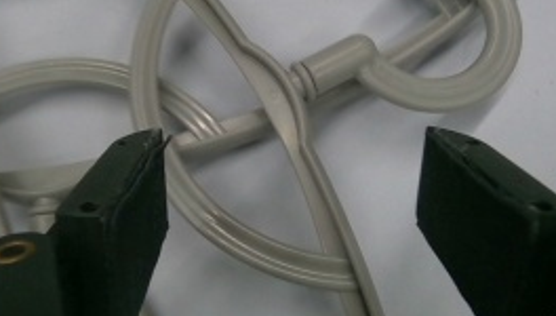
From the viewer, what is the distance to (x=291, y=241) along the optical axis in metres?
0.153

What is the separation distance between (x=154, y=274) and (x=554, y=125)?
5.84 inches

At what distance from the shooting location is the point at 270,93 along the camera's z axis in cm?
14.2

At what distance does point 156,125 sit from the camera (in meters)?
0.141

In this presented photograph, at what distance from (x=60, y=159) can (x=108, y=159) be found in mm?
88

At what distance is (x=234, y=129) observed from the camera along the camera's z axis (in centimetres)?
15.8

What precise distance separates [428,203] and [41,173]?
0.406 feet

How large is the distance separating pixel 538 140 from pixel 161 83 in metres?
0.134

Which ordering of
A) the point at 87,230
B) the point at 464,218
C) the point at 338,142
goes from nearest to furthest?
the point at 87,230
the point at 464,218
the point at 338,142

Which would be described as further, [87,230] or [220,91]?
[220,91]

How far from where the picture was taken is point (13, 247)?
0.065 meters

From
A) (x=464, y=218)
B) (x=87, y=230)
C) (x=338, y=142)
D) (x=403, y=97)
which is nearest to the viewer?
(x=87, y=230)

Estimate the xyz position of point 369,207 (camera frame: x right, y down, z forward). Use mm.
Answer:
(30, 16, 157)

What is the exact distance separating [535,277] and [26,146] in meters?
0.158

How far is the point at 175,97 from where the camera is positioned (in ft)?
0.519

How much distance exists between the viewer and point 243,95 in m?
0.169

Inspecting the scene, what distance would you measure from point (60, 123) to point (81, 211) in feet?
0.361

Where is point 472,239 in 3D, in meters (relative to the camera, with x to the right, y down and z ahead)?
(0.035, 0.014, 0.085)

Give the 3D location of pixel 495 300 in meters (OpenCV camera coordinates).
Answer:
(0.036, 0.023, 0.079)

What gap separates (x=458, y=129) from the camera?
166mm

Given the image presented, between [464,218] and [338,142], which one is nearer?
[464,218]

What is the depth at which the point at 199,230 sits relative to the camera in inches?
5.26

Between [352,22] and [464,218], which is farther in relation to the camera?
[352,22]
